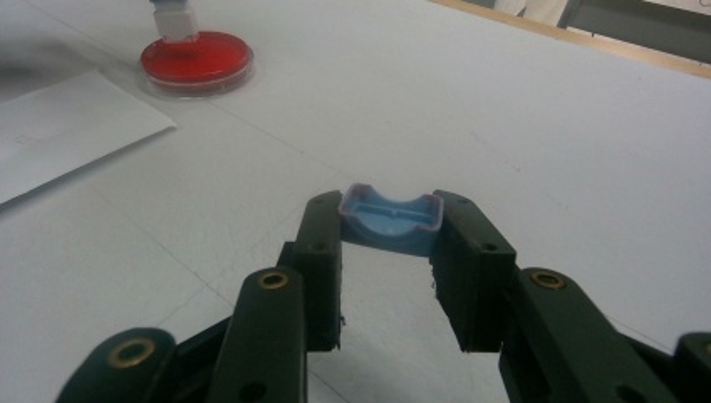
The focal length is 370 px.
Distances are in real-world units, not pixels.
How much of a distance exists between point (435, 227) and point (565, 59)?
13.05 inches

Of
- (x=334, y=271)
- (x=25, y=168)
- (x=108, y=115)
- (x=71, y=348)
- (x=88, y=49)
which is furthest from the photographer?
(x=88, y=49)

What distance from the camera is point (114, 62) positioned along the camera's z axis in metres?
0.279

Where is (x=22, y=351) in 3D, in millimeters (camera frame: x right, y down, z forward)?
(-120, 55, 131)

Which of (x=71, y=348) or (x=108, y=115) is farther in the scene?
(x=108, y=115)

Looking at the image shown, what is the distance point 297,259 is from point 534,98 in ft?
0.899

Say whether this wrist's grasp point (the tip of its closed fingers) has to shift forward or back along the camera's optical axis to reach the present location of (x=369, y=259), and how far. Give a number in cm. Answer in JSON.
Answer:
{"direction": "forward", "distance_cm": 5.5}

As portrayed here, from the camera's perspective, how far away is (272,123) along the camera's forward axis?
0.775 ft

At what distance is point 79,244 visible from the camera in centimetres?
16.4

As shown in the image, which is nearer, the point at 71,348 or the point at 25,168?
the point at 71,348

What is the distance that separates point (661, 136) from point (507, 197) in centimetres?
14.6

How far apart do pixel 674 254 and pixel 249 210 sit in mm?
214

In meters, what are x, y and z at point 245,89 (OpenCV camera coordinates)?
(-0.079, -0.080, 0.263)

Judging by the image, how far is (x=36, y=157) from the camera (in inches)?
7.89

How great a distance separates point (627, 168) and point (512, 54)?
0.510 ft

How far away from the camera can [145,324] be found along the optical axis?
0.141 m

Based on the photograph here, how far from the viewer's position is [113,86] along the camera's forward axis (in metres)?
0.255

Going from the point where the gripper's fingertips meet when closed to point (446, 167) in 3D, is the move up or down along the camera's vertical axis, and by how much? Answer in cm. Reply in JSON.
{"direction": "up", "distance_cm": 2.7}

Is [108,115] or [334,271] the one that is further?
[108,115]

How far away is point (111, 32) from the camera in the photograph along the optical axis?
0.314 meters

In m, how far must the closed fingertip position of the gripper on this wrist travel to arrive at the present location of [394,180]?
0.096

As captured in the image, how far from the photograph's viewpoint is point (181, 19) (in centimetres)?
25.1

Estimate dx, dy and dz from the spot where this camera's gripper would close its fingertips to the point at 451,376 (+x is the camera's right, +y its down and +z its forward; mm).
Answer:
(27, 58, 21)

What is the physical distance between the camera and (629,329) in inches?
5.92

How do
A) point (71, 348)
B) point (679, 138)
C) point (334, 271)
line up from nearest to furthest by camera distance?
point (334, 271), point (71, 348), point (679, 138)

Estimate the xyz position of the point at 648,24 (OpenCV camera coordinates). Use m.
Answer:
(1.047, -0.631, 1.295)

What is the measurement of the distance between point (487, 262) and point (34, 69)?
0.344m
